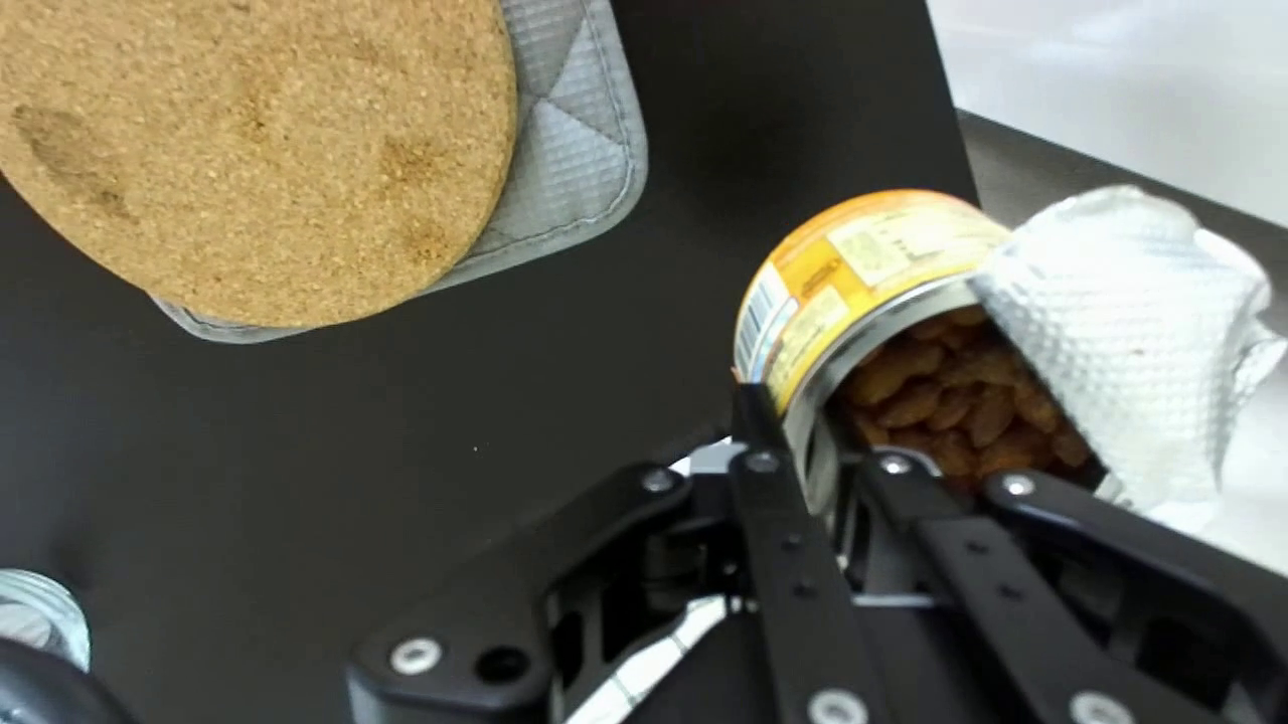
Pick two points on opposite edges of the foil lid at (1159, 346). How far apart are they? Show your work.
True size ~ 5.4 cm
Edges: (1069, 199), (1225, 454)
Apparent size = sqrt((1225 - 1069)**2 + (454 - 199)**2) = 299 px
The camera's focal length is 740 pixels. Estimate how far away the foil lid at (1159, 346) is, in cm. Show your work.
Distance from the camera = focal length * true size / apparent size = 740 * 5.4 / 299 = 13.4 cm
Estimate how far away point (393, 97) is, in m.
0.251
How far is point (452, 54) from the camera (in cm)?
24.6
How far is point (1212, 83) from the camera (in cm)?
33.0
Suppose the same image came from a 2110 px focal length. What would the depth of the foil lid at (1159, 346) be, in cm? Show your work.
Distance from the camera = focal length * true size / apparent size = 2110 * 5.4 / 299 = 38.1 cm
